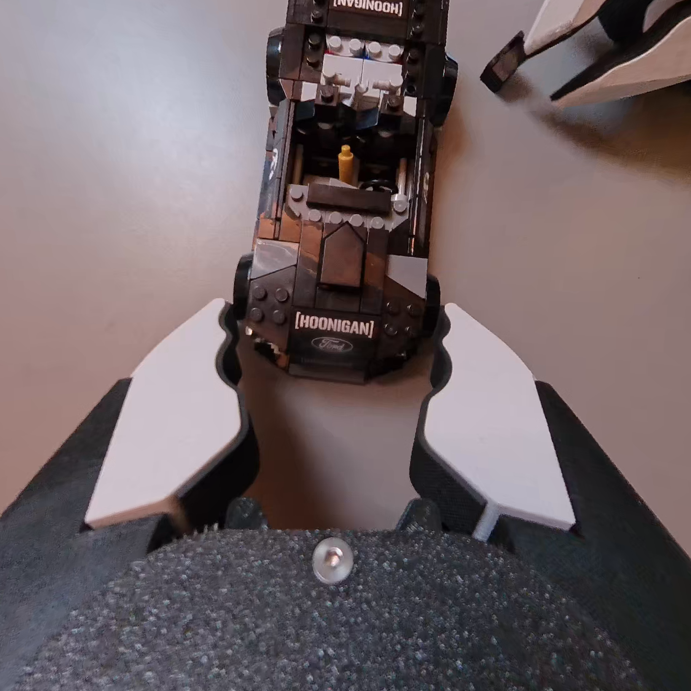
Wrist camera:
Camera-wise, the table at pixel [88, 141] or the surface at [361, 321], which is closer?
the surface at [361, 321]
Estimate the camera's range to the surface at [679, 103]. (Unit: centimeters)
16.7 cm
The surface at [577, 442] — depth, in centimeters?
7.4 cm
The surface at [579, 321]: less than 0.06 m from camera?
nope
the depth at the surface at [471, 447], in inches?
2.9 in
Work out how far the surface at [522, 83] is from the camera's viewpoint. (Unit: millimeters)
162 mm
